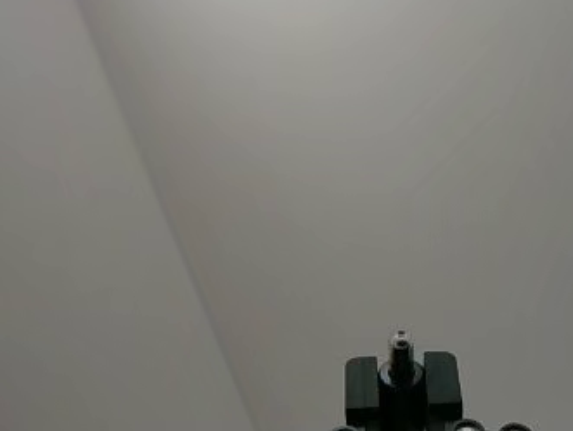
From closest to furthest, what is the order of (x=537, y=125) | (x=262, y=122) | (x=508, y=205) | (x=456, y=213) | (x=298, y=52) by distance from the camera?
(x=537, y=125) → (x=508, y=205) → (x=456, y=213) → (x=298, y=52) → (x=262, y=122)

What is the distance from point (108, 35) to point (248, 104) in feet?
0.84

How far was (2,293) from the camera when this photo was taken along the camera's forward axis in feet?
2.36

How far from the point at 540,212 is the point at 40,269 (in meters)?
0.51

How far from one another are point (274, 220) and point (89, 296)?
21.5cm

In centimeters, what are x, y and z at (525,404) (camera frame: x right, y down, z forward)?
(21.9, 17.4, 61.2)

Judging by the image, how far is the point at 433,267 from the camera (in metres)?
0.63

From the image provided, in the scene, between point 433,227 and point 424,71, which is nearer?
point 424,71

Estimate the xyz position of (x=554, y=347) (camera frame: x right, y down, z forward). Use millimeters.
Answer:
(228, 113, 563)

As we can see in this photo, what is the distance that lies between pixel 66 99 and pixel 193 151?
15.1 cm

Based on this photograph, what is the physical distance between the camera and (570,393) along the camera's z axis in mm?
569

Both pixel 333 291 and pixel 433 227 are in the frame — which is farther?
pixel 333 291

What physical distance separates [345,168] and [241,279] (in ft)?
0.89

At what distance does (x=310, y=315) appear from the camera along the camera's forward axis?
79.9 centimetres

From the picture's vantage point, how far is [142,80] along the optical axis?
2.844 ft

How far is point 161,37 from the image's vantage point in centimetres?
79.7

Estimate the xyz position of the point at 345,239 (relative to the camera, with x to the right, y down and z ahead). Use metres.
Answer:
(0.062, 0.025, 0.703)

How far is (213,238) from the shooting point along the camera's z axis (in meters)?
0.89

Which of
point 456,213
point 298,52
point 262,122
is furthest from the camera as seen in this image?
point 262,122

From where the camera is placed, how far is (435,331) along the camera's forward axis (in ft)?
2.17

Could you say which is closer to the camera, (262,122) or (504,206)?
(504,206)

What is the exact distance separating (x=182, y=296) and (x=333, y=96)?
0.35 meters

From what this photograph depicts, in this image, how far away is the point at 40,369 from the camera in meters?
0.73
